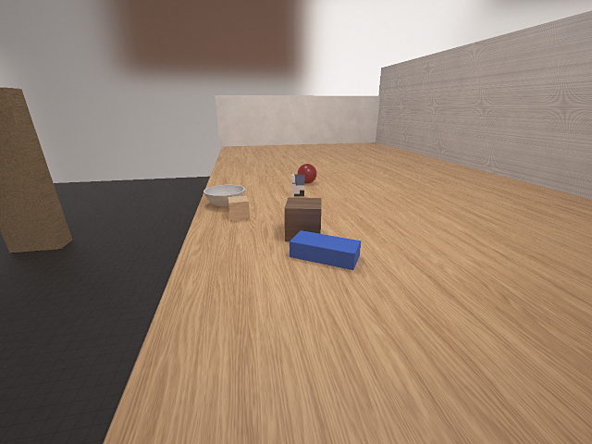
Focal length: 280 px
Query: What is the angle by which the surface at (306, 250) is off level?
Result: 89 degrees
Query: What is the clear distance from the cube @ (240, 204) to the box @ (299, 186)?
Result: 5.7 inches
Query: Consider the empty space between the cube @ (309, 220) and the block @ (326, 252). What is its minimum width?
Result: 0.4 inches
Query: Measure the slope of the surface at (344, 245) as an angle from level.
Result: 0 degrees
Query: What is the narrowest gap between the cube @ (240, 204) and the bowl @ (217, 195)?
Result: 1.0 inches
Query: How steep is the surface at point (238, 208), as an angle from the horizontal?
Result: 90 degrees
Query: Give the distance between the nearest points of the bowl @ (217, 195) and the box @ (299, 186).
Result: 4.5 inches
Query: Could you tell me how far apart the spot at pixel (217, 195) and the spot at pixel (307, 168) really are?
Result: 11.3 inches
